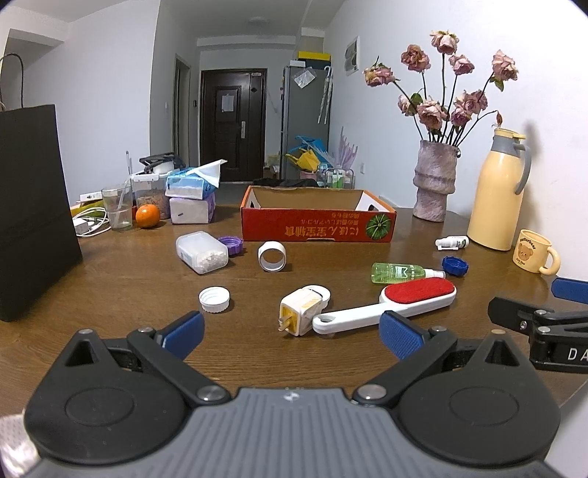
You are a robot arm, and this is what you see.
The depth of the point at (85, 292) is 345 millimetres.
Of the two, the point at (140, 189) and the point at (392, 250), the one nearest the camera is the point at (392, 250).
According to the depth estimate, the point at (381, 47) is 1471 millimetres from the camera.
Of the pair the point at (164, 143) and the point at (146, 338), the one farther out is the point at (164, 143).
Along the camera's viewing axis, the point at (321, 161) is 2680 millimetres out.
